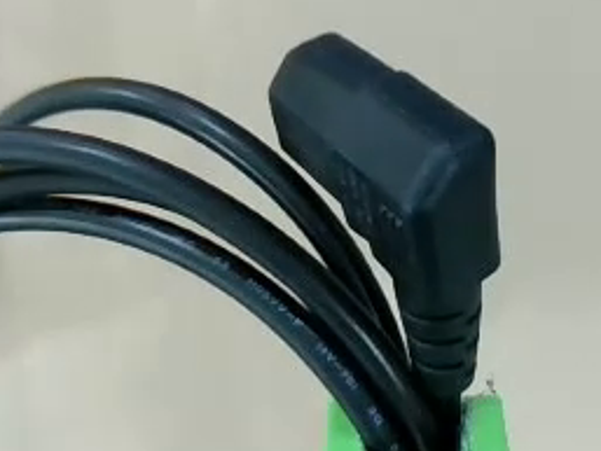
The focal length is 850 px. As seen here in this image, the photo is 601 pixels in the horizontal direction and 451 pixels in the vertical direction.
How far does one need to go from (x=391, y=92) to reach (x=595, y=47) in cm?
24.7

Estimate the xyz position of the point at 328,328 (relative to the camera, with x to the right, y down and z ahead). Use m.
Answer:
(0.004, 0.016, 0.134)

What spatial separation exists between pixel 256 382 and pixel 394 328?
25.3 centimetres

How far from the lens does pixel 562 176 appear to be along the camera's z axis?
1.107 feet

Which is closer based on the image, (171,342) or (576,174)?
(576,174)

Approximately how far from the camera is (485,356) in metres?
0.352

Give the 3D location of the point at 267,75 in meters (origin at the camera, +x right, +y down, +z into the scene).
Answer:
(-0.015, -0.066, 0.374)

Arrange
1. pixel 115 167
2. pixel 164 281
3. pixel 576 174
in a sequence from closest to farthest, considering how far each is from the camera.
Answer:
pixel 115 167 < pixel 576 174 < pixel 164 281

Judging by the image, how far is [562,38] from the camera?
1.094ft

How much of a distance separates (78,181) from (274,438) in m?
0.273

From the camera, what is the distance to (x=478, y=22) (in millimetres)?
344

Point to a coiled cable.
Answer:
(382, 164)

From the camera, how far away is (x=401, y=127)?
0.110 meters

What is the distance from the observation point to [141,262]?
40.1 cm

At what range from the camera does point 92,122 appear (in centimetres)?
40.5

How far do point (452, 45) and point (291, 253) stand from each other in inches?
9.37

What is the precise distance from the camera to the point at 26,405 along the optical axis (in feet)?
1.407
